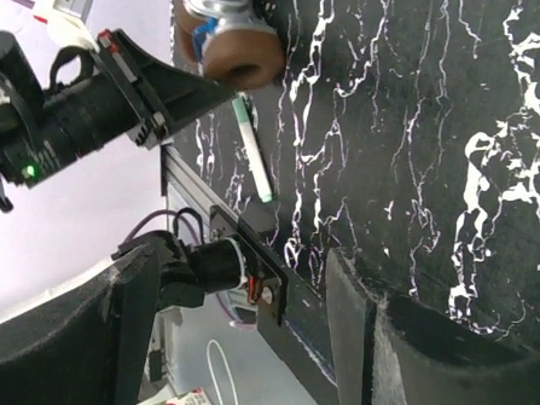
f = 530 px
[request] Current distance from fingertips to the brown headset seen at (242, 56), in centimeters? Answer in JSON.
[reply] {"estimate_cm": 35.4}
